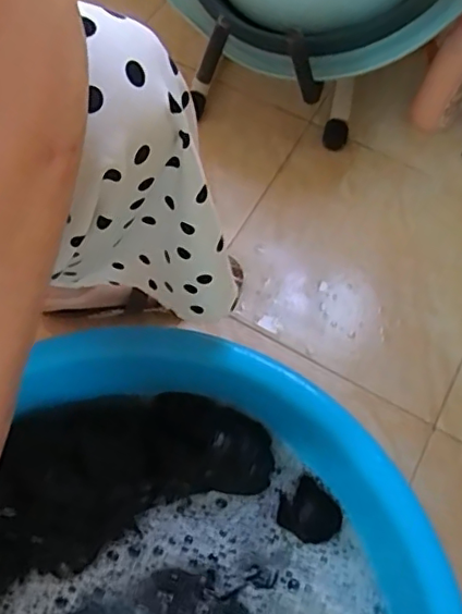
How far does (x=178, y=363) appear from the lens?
21.11 inches

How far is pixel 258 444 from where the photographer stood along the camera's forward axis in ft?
1.833

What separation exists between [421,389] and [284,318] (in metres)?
0.168

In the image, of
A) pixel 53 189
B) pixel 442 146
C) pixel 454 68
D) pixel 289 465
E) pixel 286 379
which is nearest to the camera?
pixel 53 189

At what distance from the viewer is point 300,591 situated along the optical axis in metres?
0.534

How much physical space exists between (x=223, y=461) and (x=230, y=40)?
456mm

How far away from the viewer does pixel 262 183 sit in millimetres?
808

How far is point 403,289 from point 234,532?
35.2cm

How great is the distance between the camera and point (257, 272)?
2.462ft

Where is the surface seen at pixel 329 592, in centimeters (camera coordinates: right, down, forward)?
(8.1, 23.3, 53.3)

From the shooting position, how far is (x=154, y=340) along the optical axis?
538 mm

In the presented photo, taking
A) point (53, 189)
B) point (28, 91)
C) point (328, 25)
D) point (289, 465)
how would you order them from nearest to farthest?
1. point (28, 91)
2. point (53, 189)
3. point (289, 465)
4. point (328, 25)

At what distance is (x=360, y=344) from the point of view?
71.2 cm

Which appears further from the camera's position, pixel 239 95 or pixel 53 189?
pixel 239 95

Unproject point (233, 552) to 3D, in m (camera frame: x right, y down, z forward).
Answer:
(0.002, 0.206, 0.546)

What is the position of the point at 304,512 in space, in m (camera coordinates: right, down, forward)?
(0.063, 0.175, 0.553)

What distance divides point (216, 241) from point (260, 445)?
0.754ft

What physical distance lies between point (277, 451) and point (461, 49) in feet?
1.609

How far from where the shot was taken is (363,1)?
616mm

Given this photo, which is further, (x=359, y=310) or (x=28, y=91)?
(x=359, y=310)

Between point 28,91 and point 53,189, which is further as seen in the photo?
point 53,189

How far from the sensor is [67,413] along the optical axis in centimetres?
57.0

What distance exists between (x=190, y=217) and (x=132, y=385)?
0.240m
